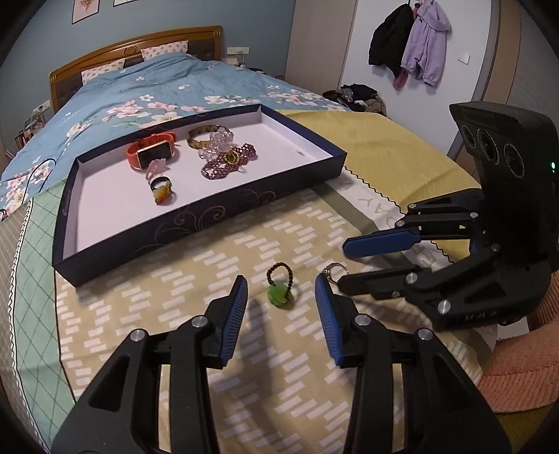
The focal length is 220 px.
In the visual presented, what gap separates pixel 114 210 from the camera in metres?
0.167

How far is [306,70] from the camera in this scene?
6.353 feet

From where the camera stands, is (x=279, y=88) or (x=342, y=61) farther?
(x=342, y=61)

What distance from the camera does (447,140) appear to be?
1.100 metres

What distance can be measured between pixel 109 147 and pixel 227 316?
0.922ft

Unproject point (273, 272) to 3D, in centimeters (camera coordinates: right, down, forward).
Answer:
(-0.6, 3.4, 15.0)

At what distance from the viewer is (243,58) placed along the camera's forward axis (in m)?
1.856

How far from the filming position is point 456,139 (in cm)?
102.7

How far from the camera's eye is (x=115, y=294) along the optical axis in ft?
0.381

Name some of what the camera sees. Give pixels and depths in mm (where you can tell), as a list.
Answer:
- blanket (196, 276): 140 mm
- brown bangle (201, 138)
- orange watch (152, 154): 207 mm
- dark tray (196, 227): 161 mm
- beaded band (280, 288)

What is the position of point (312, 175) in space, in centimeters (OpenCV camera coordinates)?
(3.1, -5.0, 21.0)

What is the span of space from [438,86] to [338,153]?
1.554 m

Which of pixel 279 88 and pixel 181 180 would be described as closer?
pixel 181 180

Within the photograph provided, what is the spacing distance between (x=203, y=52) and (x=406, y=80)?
183.1 centimetres

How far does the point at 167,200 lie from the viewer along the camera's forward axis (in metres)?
0.184

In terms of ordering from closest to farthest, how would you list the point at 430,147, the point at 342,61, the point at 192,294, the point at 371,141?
the point at 192,294 → the point at 371,141 → the point at 430,147 → the point at 342,61

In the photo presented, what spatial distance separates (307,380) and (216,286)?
85 millimetres

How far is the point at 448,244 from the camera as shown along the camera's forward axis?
0.191 m
